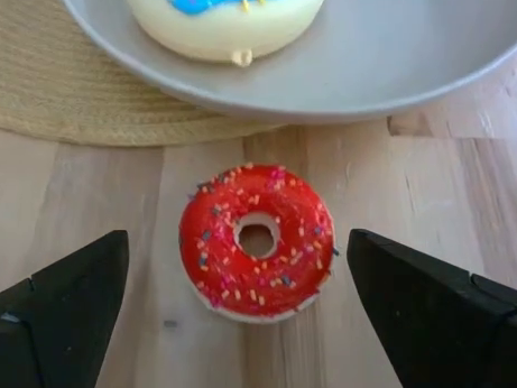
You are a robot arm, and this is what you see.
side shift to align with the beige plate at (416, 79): Right: 6.4 centimeters
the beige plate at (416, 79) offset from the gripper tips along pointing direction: 4.3 centimeters
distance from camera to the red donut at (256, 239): 12.1 centimeters
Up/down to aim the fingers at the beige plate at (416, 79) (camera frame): Up
